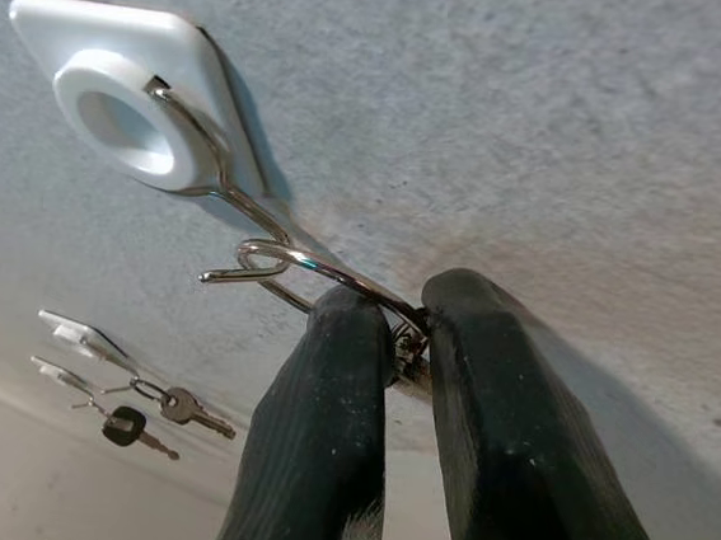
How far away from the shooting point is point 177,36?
8.0 centimetres

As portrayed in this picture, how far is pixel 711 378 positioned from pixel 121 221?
15.8 cm

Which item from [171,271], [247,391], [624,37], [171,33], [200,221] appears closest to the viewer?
[624,37]

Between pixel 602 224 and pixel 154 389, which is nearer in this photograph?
pixel 602 224

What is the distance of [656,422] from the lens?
130 mm

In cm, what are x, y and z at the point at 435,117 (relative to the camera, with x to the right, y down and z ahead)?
(1.1, -2.3, 7.7)

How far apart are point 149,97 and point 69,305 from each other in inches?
8.62

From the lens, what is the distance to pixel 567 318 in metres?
0.107

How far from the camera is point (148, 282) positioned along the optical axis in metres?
0.189

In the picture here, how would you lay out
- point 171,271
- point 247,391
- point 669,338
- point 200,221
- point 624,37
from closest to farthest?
point 624,37
point 669,338
point 200,221
point 171,271
point 247,391

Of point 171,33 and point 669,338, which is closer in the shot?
point 171,33

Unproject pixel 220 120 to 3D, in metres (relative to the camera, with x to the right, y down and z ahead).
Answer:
(-0.025, -0.026, 0.091)

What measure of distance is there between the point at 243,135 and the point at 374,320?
42 mm

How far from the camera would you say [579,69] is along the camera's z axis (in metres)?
0.063

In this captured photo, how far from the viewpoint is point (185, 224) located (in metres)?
0.139

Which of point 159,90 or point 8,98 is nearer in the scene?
point 159,90

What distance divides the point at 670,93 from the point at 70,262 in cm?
21.2

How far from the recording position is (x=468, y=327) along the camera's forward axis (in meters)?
0.083

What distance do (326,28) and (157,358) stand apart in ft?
0.835

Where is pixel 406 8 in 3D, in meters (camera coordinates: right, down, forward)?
(0.006, -0.033, 0.065)

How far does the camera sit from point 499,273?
0.103 meters

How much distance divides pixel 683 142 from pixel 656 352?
5.6 centimetres

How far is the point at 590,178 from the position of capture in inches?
2.96
